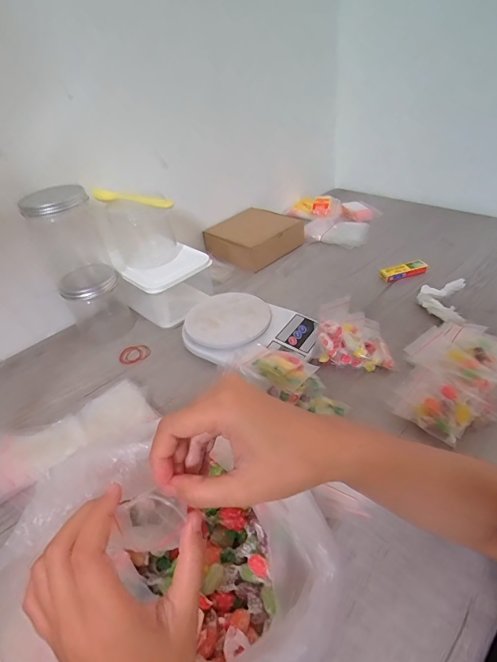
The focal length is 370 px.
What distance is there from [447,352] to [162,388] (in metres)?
0.37

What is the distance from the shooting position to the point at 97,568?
7.08 inches

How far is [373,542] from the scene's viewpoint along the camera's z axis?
337 mm

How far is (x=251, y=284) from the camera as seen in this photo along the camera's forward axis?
68.9 centimetres

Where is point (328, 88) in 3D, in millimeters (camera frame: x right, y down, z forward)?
(116, -350, 531)

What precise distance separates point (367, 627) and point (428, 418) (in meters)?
0.21

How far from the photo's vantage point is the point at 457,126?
50.5cm

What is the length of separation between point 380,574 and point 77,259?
575 millimetres

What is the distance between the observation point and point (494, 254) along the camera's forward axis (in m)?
0.66

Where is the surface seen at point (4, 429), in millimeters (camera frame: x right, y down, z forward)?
(-322, 130, 486)

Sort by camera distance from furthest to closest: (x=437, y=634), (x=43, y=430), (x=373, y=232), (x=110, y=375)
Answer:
1. (x=373, y=232)
2. (x=110, y=375)
3. (x=43, y=430)
4. (x=437, y=634)

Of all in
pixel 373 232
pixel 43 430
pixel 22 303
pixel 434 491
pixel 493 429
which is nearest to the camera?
pixel 434 491

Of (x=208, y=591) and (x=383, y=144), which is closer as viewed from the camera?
(x=208, y=591)

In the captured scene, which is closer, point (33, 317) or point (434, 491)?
point (434, 491)

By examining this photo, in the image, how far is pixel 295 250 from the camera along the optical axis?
2.524ft

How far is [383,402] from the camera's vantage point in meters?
0.45

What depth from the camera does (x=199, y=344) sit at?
0.55 m

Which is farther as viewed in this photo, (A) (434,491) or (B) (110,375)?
(B) (110,375)

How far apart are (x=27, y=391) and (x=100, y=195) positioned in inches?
12.93

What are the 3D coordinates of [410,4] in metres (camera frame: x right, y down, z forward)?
(0.119, -0.240, 0.270)

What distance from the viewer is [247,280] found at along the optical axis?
27.57 inches

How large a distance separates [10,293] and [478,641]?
72.2 cm

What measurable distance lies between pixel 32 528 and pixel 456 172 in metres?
0.78
